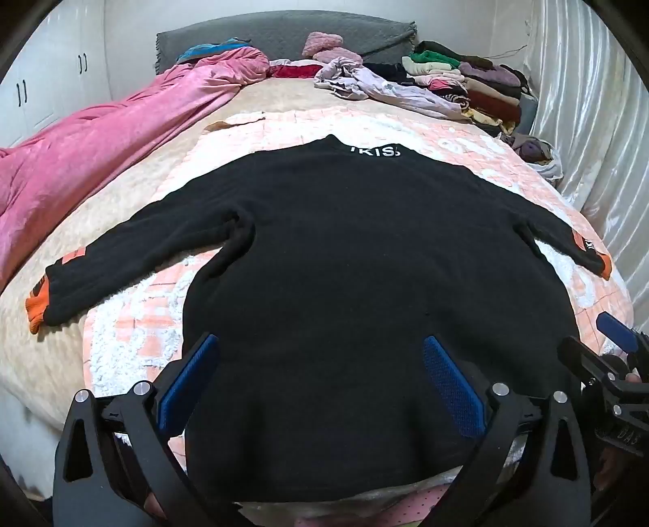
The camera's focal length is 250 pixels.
> Give a pixel on the black sweater, and its distance along the optical axis in cm.
column 345, row 251, 22.2 centimeters
> Guess how far the spot at pixel column 156, row 134 is from the lens.
Around 46.5 centimeters.
> Please report the distance between the lens and the pink-and-white blanket @ column 446, row 134.
Around 58.7 centimeters.
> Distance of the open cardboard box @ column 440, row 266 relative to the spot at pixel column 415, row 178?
I can't tell, because I don't see any open cardboard box.
